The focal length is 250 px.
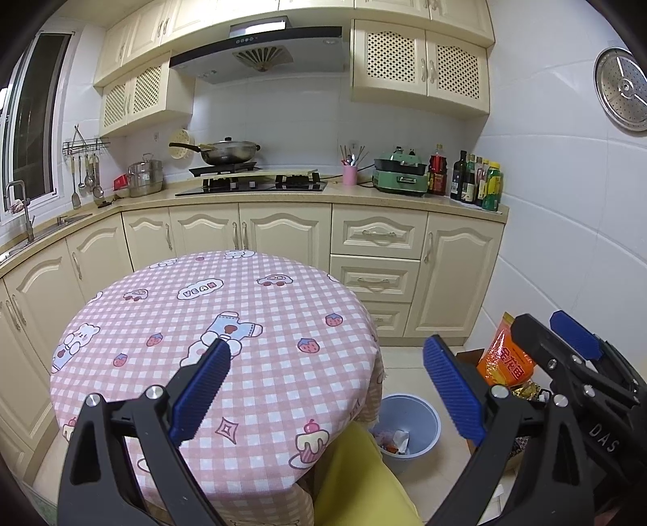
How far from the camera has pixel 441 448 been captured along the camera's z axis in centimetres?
73.2

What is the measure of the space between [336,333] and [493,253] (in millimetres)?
1046

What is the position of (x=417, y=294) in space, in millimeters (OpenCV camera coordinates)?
(440, 113, 1130)

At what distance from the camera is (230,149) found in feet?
3.700

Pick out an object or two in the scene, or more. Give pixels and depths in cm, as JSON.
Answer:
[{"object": "orange bag", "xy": [506, 356], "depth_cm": 76.9}, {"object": "wok", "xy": [231, 152], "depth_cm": 113.9}, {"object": "light blue waste bin", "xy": [421, 417], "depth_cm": 70.1}, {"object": "pink checked cloth", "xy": [227, 324], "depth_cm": 34.8}]

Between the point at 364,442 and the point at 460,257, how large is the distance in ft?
3.080

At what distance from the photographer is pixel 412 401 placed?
71.3 cm

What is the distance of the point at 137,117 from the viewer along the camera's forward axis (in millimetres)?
1032

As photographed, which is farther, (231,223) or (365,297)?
(365,297)

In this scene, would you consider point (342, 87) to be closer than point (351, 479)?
No

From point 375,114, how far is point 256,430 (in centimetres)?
156.8

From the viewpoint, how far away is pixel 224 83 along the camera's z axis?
1.213 meters

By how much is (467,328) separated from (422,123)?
1239 mm

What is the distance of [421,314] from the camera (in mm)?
1182

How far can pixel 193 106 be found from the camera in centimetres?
127.9

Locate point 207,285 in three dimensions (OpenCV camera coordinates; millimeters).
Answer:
(-230, 29, 446)

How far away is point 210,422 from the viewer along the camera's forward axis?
19.7cm

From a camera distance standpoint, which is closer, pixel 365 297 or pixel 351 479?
pixel 351 479
